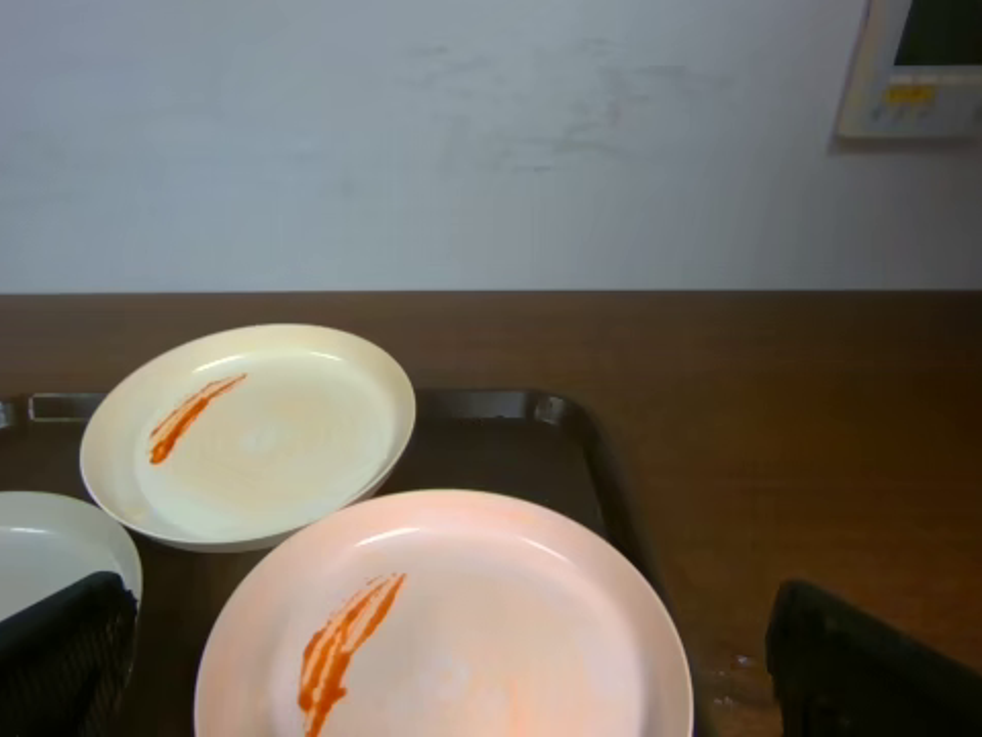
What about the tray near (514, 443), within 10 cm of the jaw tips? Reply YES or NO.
NO
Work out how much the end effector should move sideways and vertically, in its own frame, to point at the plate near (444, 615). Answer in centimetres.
Go 0.1 cm left and 15.1 cm down.
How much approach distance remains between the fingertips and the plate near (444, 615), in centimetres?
The plate near (444, 615): 15.0 cm.
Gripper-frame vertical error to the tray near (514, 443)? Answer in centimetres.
The gripper should go 14.5 cm down.
